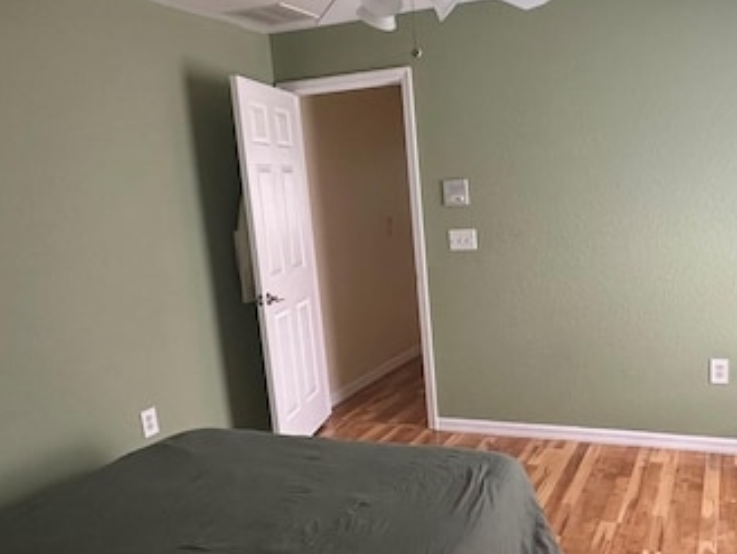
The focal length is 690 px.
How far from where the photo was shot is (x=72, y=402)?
3097 mm

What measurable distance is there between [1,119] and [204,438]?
4.74ft

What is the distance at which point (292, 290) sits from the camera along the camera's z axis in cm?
409

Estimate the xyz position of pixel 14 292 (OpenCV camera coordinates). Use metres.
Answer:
(-1.32, 0.07, 2.90)

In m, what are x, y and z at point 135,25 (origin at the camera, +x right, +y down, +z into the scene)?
(-1.04, -1.16, 3.48)

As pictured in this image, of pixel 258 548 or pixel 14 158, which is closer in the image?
pixel 258 548

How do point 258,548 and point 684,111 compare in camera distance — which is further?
point 684,111

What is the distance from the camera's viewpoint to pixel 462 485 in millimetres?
2010

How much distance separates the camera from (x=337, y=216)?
5002mm

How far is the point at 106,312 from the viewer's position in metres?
3.26

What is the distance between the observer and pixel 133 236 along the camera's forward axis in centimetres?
342

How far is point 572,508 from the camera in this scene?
2.94 metres

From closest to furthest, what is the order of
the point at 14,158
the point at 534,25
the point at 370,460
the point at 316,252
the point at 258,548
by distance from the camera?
the point at 258,548
the point at 370,460
the point at 14,158
the point at 534,25
the point at 316,252

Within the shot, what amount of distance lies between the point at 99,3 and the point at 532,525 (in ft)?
9.39

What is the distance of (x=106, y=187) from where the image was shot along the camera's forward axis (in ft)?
10.9

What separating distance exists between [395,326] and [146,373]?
2.55m

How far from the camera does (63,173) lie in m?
3.12

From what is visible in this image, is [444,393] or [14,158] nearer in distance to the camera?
[14,158]

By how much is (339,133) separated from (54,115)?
2.32 meters

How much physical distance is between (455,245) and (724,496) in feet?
6.27

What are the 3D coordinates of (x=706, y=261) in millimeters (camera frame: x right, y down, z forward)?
(1699, -79, 3207)

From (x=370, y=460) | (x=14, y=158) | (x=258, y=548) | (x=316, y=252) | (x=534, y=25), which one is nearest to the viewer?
(x=258, y=548)

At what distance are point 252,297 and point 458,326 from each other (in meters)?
1.16
